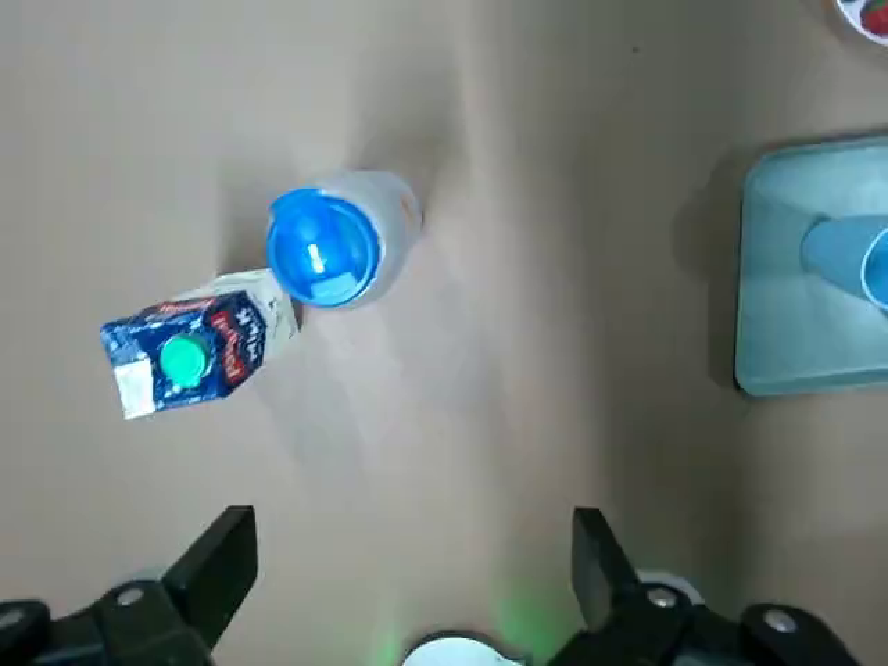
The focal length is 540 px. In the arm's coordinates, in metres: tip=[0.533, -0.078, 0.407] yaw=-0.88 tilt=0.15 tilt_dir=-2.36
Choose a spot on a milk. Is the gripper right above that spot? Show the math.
Milk: at (194, 355)
Where the gripper would land: (439, 281)
Gap right in the picture: about -0.168 m
Gap up in the picture: about -0.018 m
Picture right, in the arm's axes = (cos(yaw), sin(yaw)) = (cos(-0.88), sin(-0.88)) = (0.637, -0.771)
Picture up, in the arm's axes = (-sin(yaw), cos(yaw)) = (0.771, 0.637)
Move = gap right * picture right + gap up * picture up = -0.168 * (0.637, -0.771) + (-0.018) * (0.771, 0.637) = (-0.121, 0.118) m
Target = tip + move = (0.533, -0.078) + (-0.121, 0.118) = (0.412, 0.040) m
Distance to move = sqrt((-0.121)^2 + 0.118^2) = 0.169 m
Lined up (within 0.02 m)? 0.169 >= 0.02, so no
